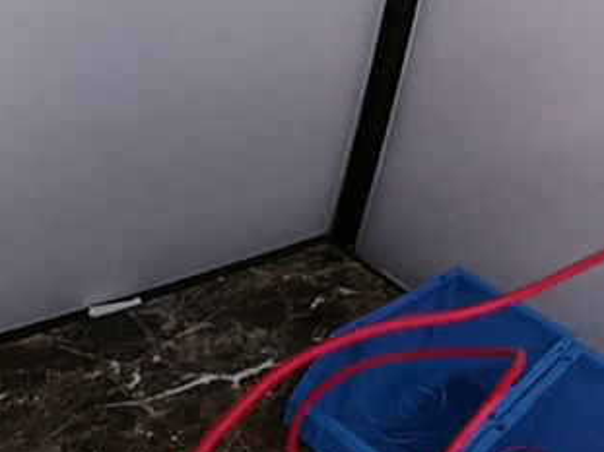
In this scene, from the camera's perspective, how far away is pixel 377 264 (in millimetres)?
974

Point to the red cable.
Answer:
(202, 447)

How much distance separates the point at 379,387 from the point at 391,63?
42.6 cm

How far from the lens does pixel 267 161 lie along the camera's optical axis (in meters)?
0.81

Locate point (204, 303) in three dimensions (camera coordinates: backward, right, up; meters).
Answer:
(-0.743, -0.108, -0.088)

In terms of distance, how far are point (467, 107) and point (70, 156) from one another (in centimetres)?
47.9

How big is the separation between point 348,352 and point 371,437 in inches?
3.81

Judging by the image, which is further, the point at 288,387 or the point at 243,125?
the point at 243,125

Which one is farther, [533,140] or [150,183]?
[533,140]

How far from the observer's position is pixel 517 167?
77.3 cm

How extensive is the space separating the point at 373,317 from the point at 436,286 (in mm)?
96

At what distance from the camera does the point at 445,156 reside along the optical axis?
84.8 centimetres

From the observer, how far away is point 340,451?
1.752 feet

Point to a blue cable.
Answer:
(416, 400)

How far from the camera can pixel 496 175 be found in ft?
2.62

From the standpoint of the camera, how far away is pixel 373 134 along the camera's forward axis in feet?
2.95

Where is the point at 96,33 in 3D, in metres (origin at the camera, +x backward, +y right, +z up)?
(-0.561, -0.184, 0.172)

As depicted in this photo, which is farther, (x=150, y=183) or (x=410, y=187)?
(x=410, y=187)

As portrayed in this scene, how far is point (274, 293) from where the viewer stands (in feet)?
2.57
